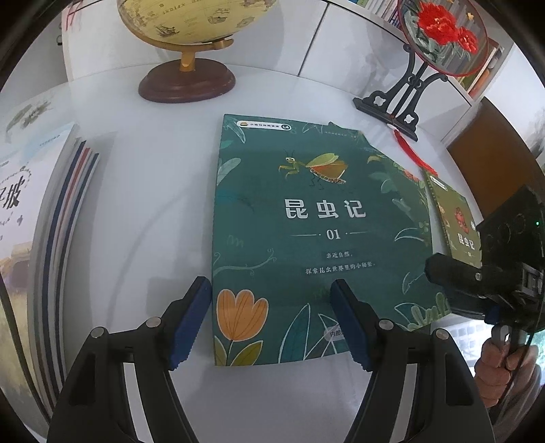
**Question:** Roughly how far is pixel <183, 231> from pixel <221, 398> in the actual scene? Reply in plain English.
**Answer:** Around 11 centimeters.

**Question:** If I drew a straight line from pixel <315, 356> to pixel <260, 161>, how long would it be? Reply in plain English.
**Answer:** Approximately 15 centimeters.

**Question:** Depth-wise, which is further back, pixel <260, 161> or pixel <255, 262>? Reply in plain English.
**Answer:** Pixel <260, 161> is farther.

**Question:** Is the gap between the camera and pixel <158, 319> smaller than 11 centimeters?
**Answer:** yes

**Question:** I'd like to know which is nearer the camera: pixel <183, 231> or pixel <315, 356>. Reply in plain English.
**Answer:** That would be pixel <315, 356>.

**Question:** Can you tell me which is farther away, pixel <221, 398> or pixel <370, 134>? Reply in plain English.
**Answer:** pixel <370, 134>

**Question:** Judging from the image, how far is pixel <158, 319> from pixel <255, 262>? Reply in plain English.
**Answer:** Roughly 7 centimeters.

